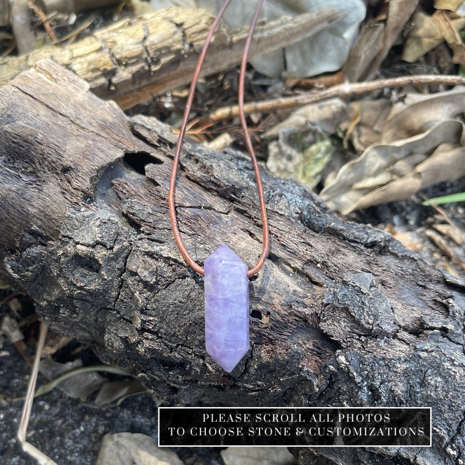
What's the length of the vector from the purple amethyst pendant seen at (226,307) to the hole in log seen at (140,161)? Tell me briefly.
It's about 5.5 centimetres.
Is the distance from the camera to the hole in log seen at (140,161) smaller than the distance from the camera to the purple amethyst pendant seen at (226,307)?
no
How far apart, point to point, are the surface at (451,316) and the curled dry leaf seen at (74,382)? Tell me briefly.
12.0 centimetres or so.
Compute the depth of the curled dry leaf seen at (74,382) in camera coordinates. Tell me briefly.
Roughly 18.3 centimetres.
